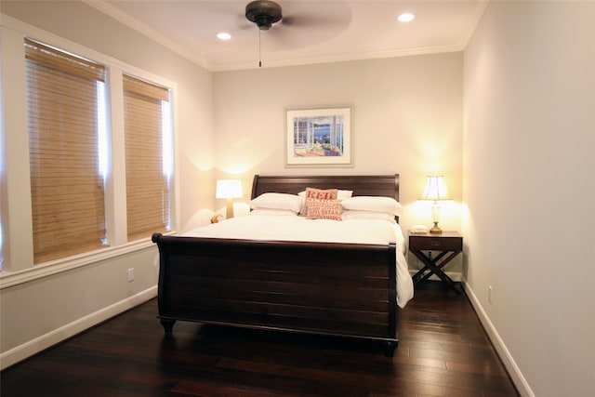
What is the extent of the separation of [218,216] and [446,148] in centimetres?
294

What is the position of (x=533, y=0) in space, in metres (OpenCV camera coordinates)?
(1.26, -1.06, 1.83)

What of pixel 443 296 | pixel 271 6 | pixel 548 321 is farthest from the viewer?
pixel 443 296

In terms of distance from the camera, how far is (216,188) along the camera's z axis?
4754mm

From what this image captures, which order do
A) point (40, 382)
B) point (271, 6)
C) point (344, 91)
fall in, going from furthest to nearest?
1. point (344, 91)
2. point (271, 6)
3. point (40, 382)

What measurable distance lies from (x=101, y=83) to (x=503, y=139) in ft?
10.6

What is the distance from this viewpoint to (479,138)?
3090 mm

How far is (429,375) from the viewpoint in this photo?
212 centimetres

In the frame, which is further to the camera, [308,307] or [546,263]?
[308,307]

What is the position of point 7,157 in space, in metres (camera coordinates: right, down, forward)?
(-1.90, -0.27, 2.25)

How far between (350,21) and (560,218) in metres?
2.58

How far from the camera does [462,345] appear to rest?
8.19 ft

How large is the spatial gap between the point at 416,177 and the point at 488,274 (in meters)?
1.63

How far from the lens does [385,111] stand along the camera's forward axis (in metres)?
4.14

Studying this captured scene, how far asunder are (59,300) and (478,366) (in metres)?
3.01

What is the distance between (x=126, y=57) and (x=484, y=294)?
3798 millimetres

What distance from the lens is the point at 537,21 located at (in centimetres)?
177

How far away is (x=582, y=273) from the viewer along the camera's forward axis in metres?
1.32

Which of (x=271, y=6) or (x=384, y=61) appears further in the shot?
(x=384, y=61)

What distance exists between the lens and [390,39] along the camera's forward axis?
12.1 feet

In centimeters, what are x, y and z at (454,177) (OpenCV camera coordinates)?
(182, -25, 400)

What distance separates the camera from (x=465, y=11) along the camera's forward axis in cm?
306
